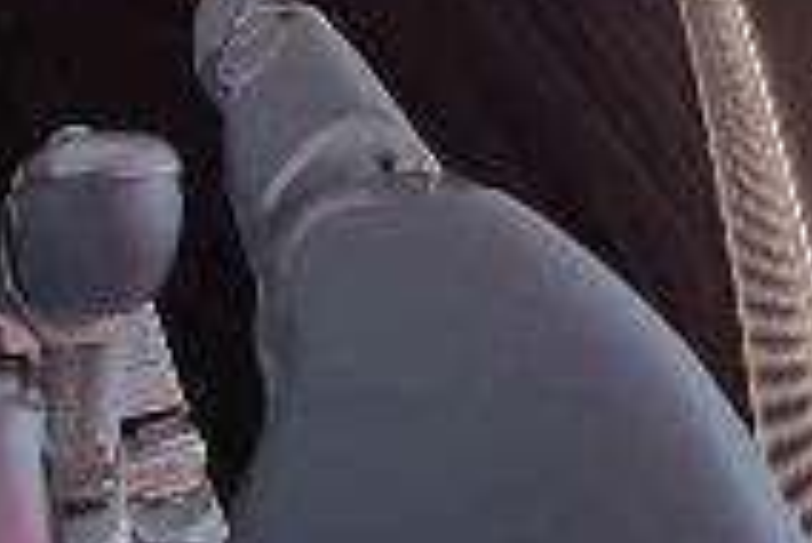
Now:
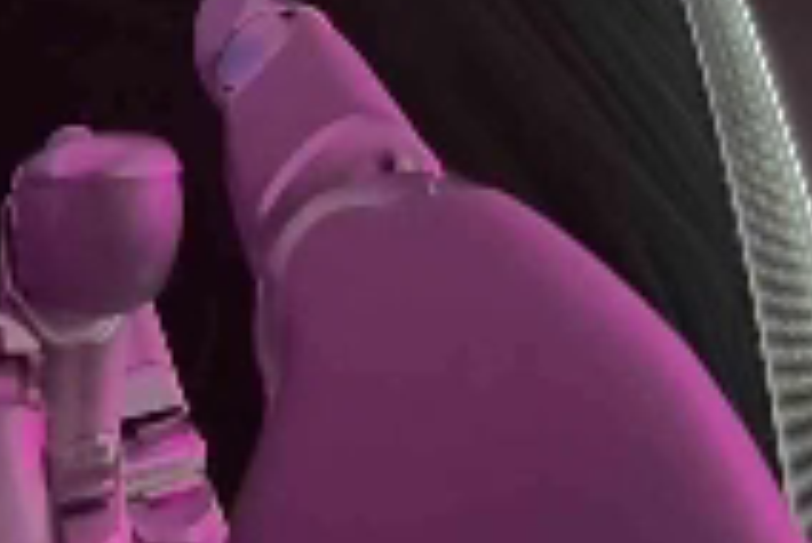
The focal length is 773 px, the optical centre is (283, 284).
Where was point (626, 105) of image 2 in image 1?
[613, 87]
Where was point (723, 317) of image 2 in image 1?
[706, 311]
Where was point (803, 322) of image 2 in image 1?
[786, 321]
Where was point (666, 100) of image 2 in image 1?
[653, 84]
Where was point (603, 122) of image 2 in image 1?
[589, 103]
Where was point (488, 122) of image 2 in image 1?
[478, 102]
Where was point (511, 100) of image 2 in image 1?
[498, 74]
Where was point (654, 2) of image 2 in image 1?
out of view
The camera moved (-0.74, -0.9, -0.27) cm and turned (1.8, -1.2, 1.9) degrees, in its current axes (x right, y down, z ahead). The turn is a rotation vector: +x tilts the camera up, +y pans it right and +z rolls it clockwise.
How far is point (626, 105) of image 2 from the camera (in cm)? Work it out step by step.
Match in image 1: (613, 87)
Lens distortion: too large to triangulate
Depth ≈ 186.5 cm
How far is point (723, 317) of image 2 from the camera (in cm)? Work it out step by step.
Match in image 1: (706, 311)
Lens distortion: too large to triangulate
Depth ≈ 174.7 cm
